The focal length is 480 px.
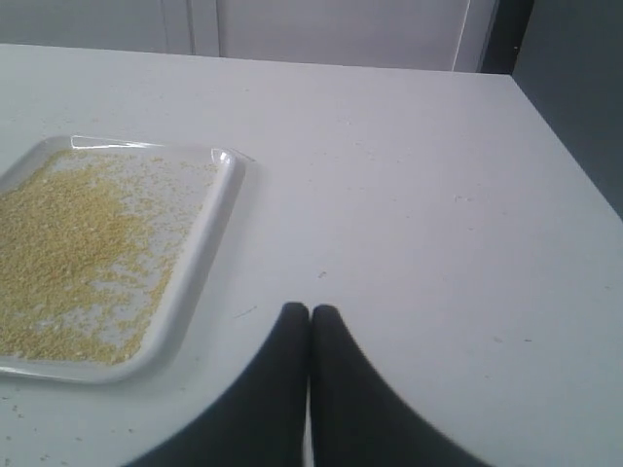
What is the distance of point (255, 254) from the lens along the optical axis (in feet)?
1.200

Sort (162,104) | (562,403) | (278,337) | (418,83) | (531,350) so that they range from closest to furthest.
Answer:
(278,337)
(562,403)
(531,350)
(162,104)
(418,83)

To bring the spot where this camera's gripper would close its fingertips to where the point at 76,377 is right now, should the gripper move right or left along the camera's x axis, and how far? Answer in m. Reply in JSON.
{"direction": "left", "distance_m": 0.129}

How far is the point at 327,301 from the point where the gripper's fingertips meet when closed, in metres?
0.212

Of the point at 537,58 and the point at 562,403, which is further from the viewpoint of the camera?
the point at 537,58

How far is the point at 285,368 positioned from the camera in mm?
85

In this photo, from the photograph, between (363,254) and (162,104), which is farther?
(162,104)

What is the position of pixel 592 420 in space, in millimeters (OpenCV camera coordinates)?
(156, 115, 268)

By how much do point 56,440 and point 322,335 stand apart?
0.219 m

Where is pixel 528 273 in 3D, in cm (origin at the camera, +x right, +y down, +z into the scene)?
(16.3, 4.5, 36.1)

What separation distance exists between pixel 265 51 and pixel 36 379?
631mm

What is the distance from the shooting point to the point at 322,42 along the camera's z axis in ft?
2.525

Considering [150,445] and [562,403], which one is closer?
[150,445]

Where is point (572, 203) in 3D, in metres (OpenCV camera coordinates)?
(0.237, -0.009, 0.437)

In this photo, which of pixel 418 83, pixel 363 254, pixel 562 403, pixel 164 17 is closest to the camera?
pixel 562 403

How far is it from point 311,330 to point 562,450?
225mm

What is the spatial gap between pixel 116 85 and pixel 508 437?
562 mm

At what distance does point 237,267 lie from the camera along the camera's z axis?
1.159 feet

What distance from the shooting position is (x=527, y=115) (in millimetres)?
582

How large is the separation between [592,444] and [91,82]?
0.620 metres

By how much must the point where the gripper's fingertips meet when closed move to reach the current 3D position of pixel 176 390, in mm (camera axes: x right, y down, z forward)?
(-75, 68, 152)

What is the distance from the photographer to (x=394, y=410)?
0.074 meters

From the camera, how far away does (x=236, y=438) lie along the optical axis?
6.4cm

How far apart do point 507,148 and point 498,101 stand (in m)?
0.125

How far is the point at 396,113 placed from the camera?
0.574 m

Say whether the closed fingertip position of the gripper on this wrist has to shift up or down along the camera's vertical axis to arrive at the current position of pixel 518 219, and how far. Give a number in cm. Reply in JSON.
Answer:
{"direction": "up", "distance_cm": 2.7}

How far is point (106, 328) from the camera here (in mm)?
303
